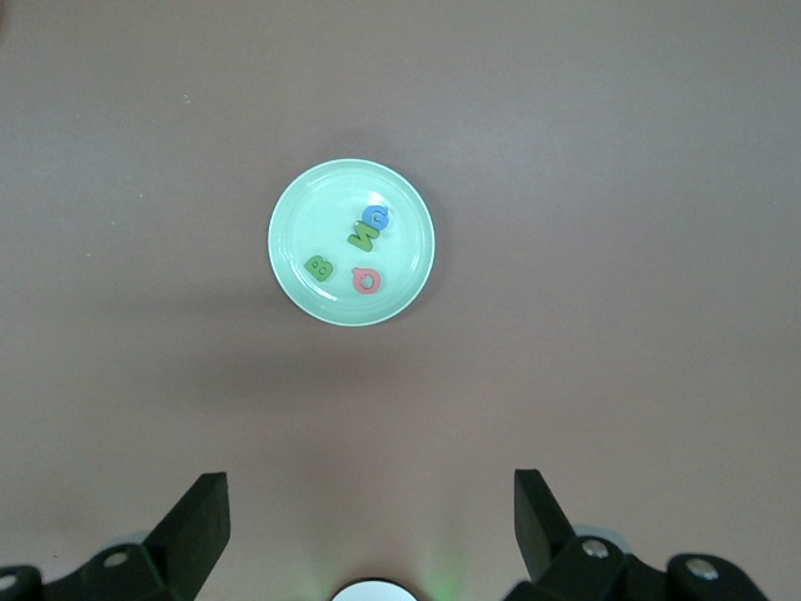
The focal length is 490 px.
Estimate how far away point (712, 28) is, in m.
0.547
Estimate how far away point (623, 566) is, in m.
0.099
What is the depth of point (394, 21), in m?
0.552
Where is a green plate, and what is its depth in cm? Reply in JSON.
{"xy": [292, 207], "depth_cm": 58.1}
